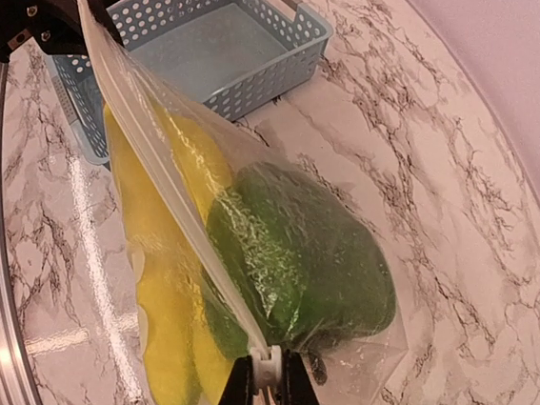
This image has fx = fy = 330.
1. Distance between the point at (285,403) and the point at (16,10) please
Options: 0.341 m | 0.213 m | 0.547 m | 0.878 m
0.213 m
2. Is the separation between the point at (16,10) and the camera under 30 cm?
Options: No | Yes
Yes
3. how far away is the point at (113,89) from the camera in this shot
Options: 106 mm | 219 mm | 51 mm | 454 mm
106 mm
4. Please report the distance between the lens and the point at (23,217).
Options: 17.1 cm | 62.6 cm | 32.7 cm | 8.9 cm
32.7 cm
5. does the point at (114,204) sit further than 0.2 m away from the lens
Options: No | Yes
Yes
